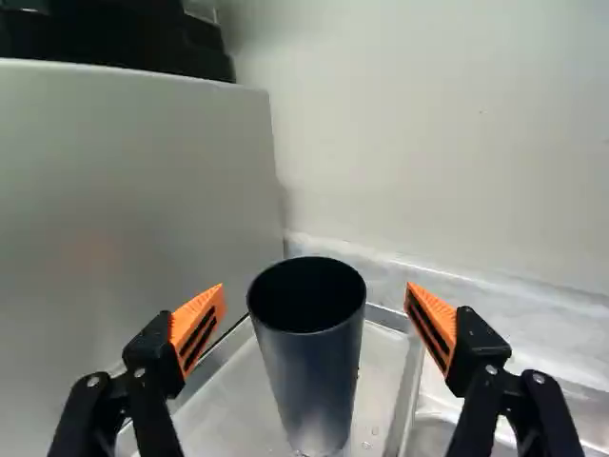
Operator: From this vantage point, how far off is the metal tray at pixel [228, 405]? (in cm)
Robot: 25.5 cm
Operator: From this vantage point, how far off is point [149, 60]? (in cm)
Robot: 20.0 cm
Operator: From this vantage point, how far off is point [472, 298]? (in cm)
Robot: 30.6 cm
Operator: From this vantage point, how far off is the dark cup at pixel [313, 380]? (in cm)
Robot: 15.1 cm
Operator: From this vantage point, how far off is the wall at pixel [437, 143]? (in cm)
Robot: 28.1 cm
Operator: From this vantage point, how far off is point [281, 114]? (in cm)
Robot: 36.9 cm
